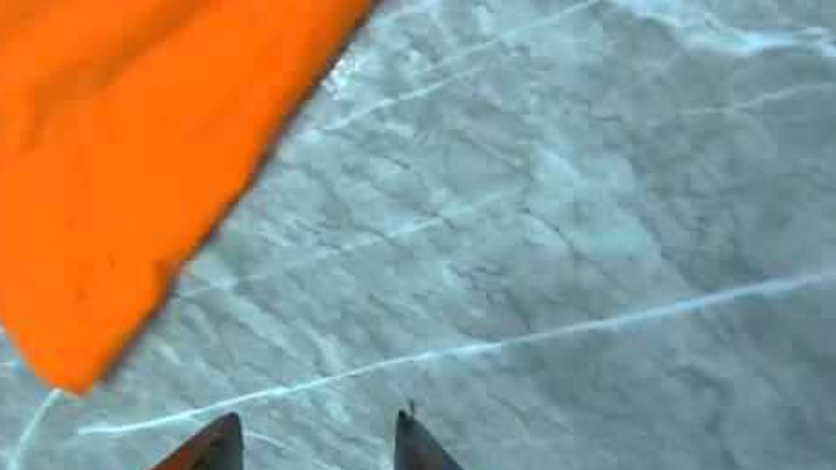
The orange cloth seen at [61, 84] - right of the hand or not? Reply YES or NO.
NO.
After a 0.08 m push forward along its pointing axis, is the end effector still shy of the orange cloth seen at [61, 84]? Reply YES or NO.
YES.
